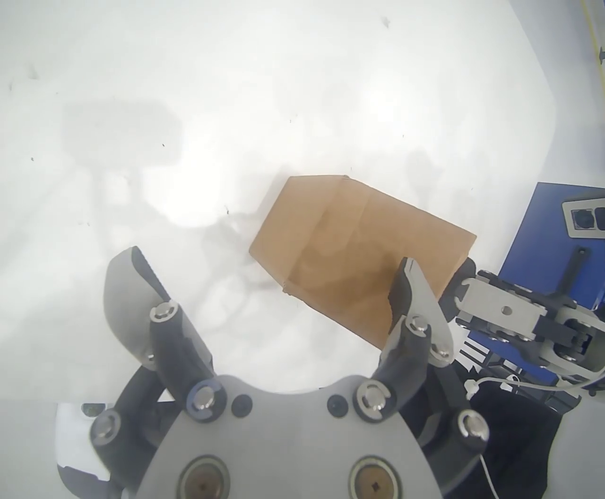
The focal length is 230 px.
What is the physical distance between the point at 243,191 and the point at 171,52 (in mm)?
104

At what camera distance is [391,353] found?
73 millimetres

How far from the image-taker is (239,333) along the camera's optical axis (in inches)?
8.97

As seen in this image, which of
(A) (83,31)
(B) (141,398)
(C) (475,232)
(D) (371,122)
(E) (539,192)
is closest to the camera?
(B) (141,398)

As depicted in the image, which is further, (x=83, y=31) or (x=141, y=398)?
(x=83, y=31)

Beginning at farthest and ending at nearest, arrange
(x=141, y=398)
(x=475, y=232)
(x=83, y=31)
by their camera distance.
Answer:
(x=475, y=232) → (x=83, y=31) → (x=141, y=398)

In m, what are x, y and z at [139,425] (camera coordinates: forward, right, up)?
(0.066, -0.048, -0.054)

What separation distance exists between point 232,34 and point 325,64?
0.078 metres

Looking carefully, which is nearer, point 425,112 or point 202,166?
point 202,166

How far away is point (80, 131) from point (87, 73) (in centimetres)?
3.6

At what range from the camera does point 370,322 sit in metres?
0.129

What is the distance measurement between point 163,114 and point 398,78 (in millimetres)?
222

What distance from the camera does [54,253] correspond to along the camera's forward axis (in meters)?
0.145

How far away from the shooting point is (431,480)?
45 millimetres

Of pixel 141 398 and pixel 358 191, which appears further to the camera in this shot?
pixel 358 191

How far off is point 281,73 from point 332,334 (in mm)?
279

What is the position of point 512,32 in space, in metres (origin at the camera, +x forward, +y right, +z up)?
(0.275, 0.314, 0.312)

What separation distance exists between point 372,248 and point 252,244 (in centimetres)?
10.7

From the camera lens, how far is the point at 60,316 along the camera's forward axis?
0.156 metres

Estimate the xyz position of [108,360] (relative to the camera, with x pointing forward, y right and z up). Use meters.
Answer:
(0.180, -0.155, -0.094)

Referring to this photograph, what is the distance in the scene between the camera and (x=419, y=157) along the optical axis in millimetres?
264

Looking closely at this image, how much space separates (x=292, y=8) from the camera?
0.163 metres

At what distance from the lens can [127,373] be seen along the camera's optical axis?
189 mm
